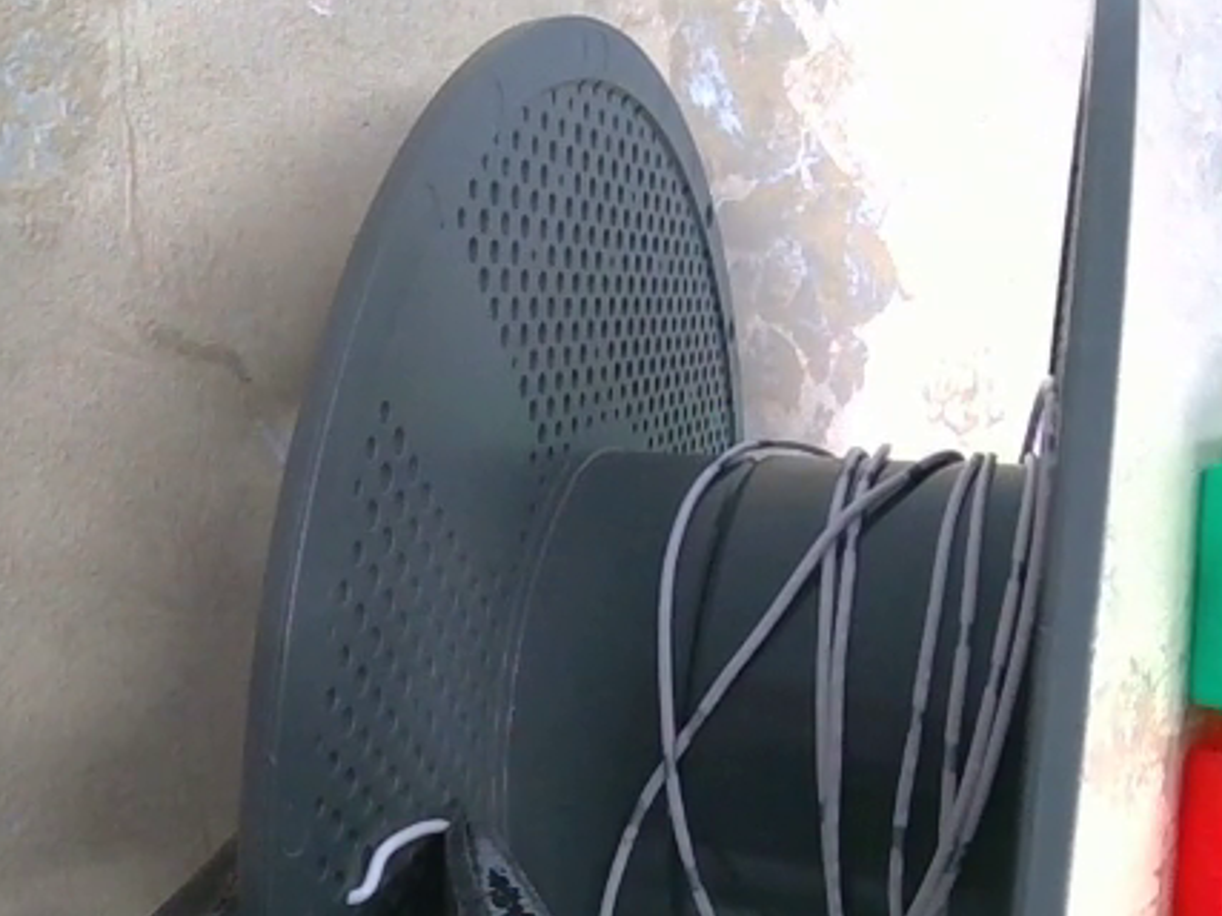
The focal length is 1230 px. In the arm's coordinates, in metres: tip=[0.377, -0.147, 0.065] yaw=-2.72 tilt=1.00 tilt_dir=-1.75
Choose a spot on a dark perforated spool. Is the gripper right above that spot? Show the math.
Dark perforated spool: at (533, 301)
Spot straight below the gripper: (146, 788)
Error right in the image ~ 0.024 m
Error up in the image ~ 0.067 m
Image right, in the arm's axes = (cos(yaw), sin(yaw)) = (cos(-2.72), sin(-2.72)) = (-0.912, -0.409)
Image up, in the arm's axes = (-sin(yaw), cos(yaw)) = (0.409, -0.912)
Move = error right * image right + error up * image up = 0.024 * (-0.912, -0.409) + 0.067 * (0.409, -0.912) = (0.006, -0.071) m
Target = tip + move = (0.377, -0.147) + (0.006, -0.071) = (0.383, -0.218) m
Distance to move = sqrt(0.006**2 + (-0.071)**2) = 0.071 m
Lined up (within 0.02 m)? 0.071 >= 0.02, so no
